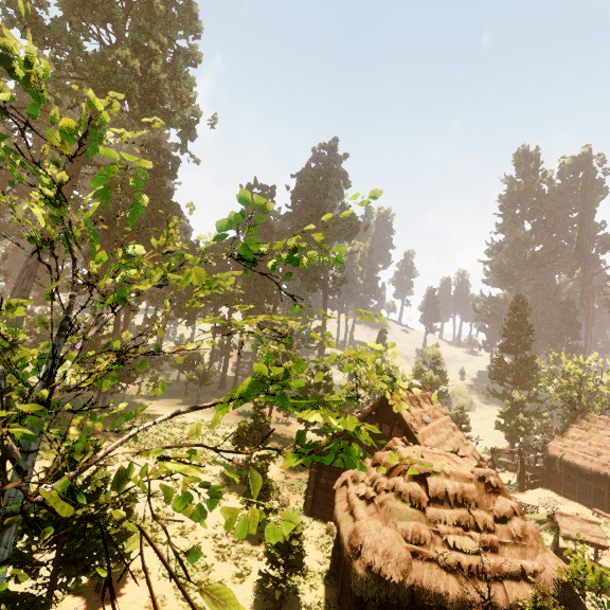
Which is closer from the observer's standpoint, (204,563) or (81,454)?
(81,454)

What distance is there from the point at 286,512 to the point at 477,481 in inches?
437

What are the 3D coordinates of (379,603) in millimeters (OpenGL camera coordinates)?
(2238, -8867, -10356)

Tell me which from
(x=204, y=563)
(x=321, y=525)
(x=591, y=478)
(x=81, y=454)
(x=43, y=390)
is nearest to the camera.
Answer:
(x=43, y=390)

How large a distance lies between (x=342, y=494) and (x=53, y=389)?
12345 millimetres

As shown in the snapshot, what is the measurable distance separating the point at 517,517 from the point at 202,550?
13.6 m

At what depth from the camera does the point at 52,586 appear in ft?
33.5

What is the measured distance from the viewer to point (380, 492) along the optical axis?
41.4 feet

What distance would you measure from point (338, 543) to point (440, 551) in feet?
22.7

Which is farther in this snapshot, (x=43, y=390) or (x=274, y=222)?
(x=274, y=222)

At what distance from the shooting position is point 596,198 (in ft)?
253

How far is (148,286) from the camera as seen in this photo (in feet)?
18.3

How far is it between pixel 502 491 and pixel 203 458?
873 inches

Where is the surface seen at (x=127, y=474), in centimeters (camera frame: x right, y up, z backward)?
(-273, -260, -536)

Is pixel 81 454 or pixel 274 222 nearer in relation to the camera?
pixel 81 454

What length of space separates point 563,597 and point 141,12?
49.2 m

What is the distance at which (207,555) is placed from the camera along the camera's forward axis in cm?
1602

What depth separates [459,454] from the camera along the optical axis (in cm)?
1443

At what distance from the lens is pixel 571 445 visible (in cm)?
3322

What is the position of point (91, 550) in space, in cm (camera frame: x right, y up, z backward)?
(-616, -706, -1015)

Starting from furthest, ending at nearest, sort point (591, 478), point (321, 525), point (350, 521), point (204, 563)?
point (591, 478), point (321, 525), point (204, 563), point (350, 521)

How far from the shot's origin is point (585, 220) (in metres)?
74.9

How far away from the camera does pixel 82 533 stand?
9995mm
